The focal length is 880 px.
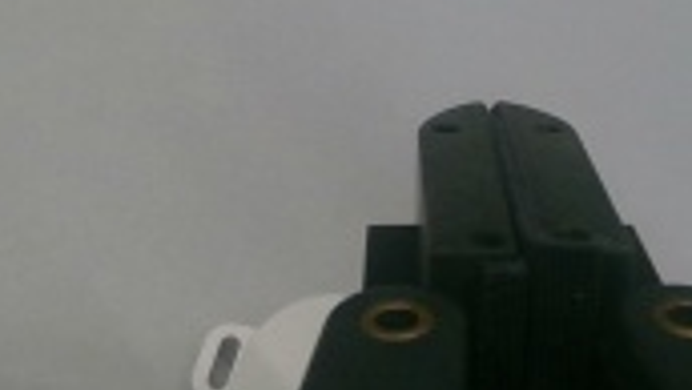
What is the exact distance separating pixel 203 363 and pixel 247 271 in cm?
2.4

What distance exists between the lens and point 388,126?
21.5cm

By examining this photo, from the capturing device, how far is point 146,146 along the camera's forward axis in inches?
8.24

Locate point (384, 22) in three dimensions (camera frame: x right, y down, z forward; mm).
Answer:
(10, -46, 231)

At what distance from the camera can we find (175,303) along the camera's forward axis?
0.627ft

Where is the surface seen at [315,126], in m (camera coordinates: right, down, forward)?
(-0.007, -0.017, 0.214)

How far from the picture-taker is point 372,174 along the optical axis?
0.21m

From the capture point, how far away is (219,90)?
8.57 inches

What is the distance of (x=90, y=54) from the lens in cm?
22.1

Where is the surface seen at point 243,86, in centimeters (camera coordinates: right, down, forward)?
(-2.5, -2.7, 21.9)

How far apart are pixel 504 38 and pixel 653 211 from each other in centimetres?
6.0

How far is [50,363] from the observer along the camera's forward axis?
0.603ft

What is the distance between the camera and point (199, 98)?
216 mm

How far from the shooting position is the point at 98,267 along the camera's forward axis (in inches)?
7.64
